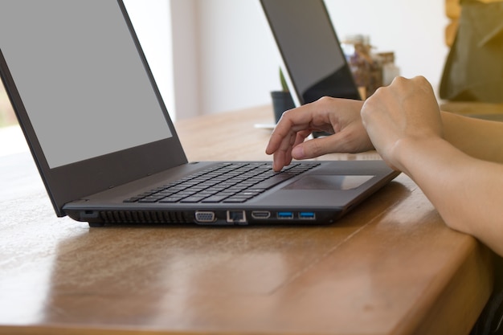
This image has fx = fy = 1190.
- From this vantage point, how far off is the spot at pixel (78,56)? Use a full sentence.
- The distance from the camera to the spot at pixel (78,56) is 108.9 centimeters.
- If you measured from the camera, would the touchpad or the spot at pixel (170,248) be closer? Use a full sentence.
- The touchpad and the spot at pixel (170,248) differ in depth, and the closer of them is the spot at pixel (170,248).
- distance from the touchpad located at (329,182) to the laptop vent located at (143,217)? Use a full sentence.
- The Euclidean distance from the touchpad located at (329,182) to the laptop vent located at (143,217) measures 17.5 centimeters.
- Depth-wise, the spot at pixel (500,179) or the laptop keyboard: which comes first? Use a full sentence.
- In this photo, of the spot at pixel (500,179) and the laptop keyboard, the one closer to the camera is the spot at pixel (500,179).
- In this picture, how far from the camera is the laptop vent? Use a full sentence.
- The image puts the laptop vent at a depth of 95.4 centimeters.
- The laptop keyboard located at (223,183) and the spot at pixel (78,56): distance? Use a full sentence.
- Between the laptop keyboard located at (223,183) and the spot at pixel (78,56), the distance is 18.5 centimeters.
